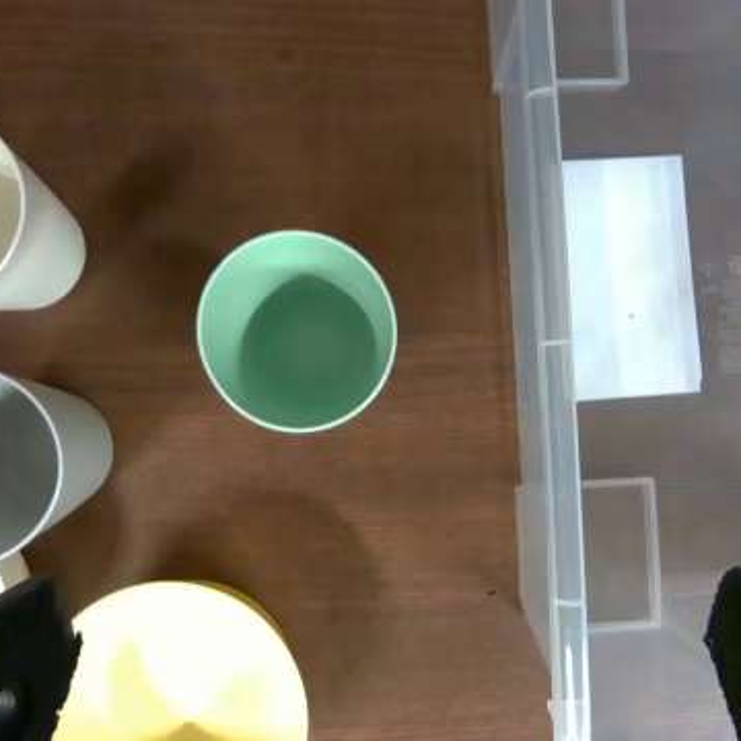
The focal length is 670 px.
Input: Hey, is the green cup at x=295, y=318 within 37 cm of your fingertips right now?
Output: Yes.
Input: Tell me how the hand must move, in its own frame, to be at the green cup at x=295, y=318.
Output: Left by 5.2 cm, down by 5.1 cm, forward by 24.1 cm.
